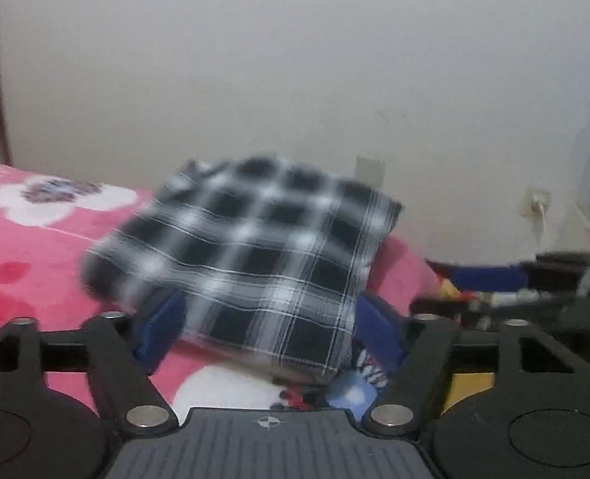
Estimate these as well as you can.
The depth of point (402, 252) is 48.8 cm.
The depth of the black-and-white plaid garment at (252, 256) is 35.9 cm.
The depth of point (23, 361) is 7.1 cm.
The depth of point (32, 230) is 48.5 cm.
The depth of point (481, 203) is 114.9 cm.
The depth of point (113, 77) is 128.1 cm.
